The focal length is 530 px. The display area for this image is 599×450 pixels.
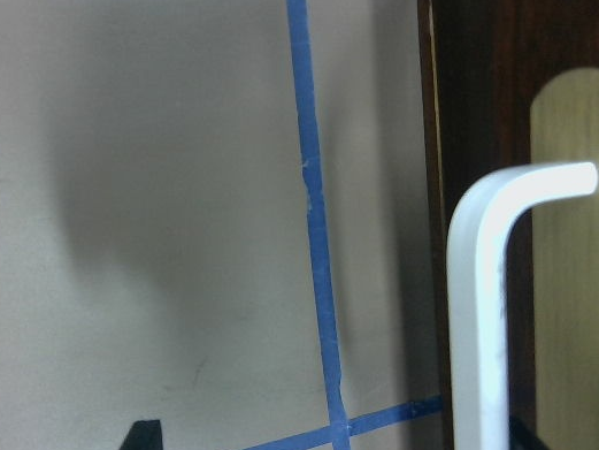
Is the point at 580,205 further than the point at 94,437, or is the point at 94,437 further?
the point at 94,437

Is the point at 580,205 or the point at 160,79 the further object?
the point at 160,79

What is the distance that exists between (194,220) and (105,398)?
99 millimetres

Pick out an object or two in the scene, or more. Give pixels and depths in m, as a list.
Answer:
- white handle (478,341): 0.137 m

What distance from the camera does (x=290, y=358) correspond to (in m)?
0.28

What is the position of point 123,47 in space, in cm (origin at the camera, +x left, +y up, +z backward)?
(8.1, 8.1, -24.2)

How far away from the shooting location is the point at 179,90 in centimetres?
25.2

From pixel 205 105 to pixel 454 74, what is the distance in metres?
0.12

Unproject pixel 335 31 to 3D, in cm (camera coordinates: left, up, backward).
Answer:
(-1.8, 9.8, -27.1)

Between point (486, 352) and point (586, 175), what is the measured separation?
0.06 meters

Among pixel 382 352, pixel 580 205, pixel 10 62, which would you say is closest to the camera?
pixel 580 205

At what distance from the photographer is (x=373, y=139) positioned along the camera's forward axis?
0.28 metres

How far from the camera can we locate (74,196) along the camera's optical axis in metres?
0.24

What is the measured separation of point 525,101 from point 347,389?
17.8cm

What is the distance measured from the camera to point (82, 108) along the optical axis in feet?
0.79

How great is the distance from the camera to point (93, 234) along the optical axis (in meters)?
0.25

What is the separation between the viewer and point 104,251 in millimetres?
250

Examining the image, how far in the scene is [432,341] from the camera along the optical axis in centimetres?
31.0
